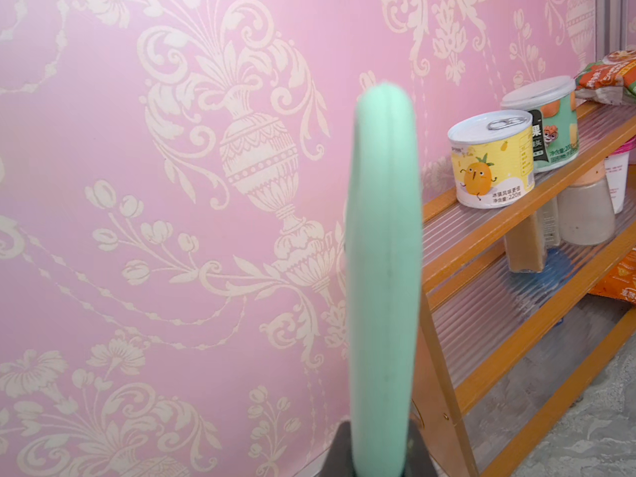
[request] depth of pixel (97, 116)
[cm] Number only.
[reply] 33.7
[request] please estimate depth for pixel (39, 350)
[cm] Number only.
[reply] 36.9
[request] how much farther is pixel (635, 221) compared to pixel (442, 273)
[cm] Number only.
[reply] 12.9
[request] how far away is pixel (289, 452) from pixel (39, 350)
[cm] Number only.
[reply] 31.5
